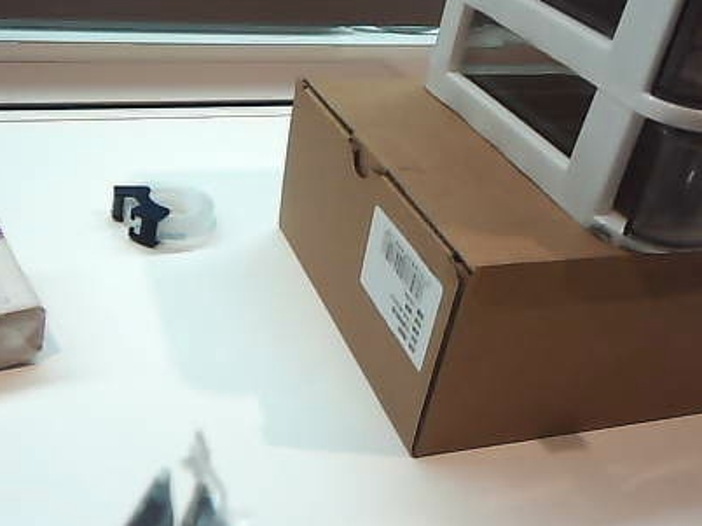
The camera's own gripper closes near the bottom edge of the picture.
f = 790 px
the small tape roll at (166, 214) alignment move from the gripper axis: Left by 44 millimeters, down by 136 millimeters.
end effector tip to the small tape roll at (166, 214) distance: 335 millimeters.
